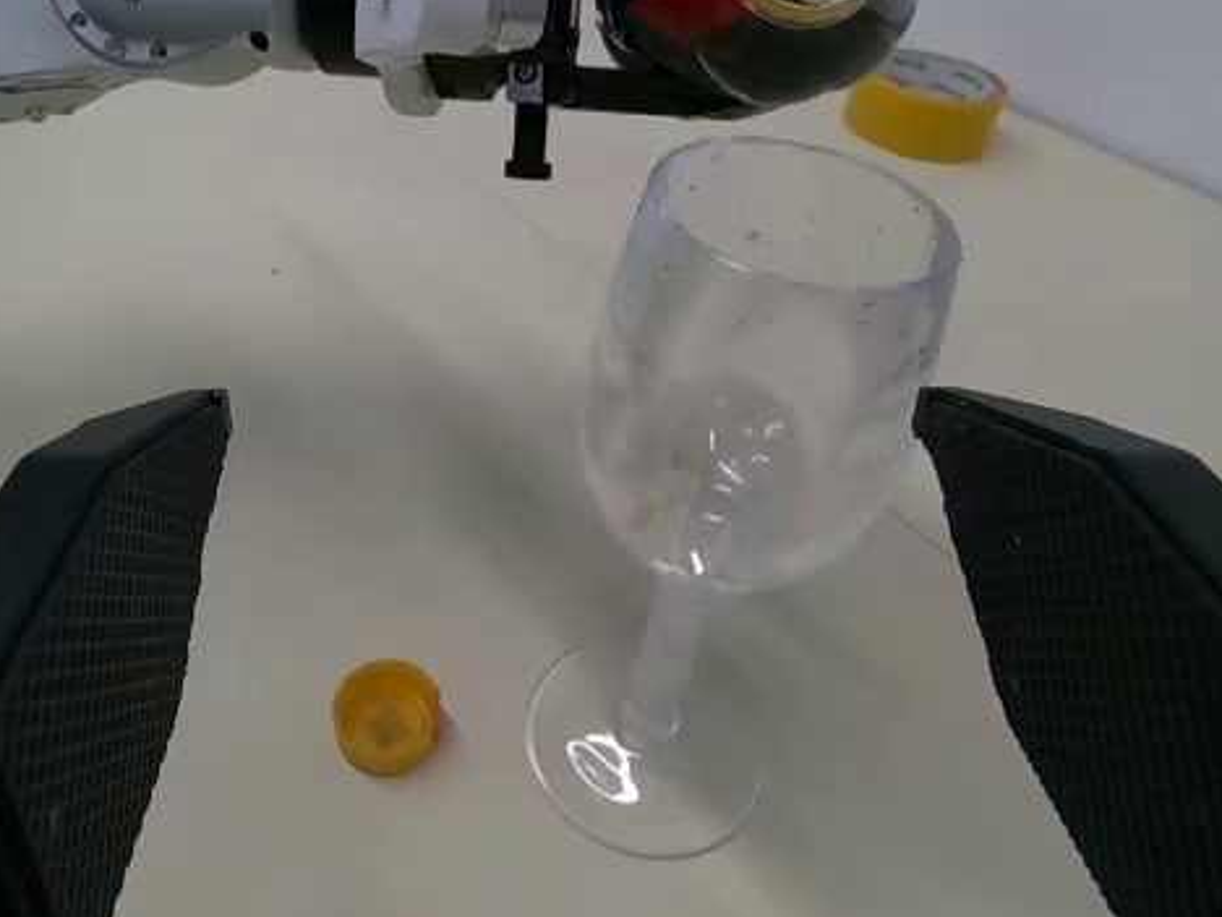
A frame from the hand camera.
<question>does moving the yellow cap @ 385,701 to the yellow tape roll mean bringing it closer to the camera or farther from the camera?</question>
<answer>Farther.</answer>
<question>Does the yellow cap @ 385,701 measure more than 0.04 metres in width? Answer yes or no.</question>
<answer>No.</answer>
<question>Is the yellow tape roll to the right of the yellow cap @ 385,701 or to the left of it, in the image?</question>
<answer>Right.</answer>
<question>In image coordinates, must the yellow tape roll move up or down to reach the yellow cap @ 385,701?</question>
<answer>Down.</answer>
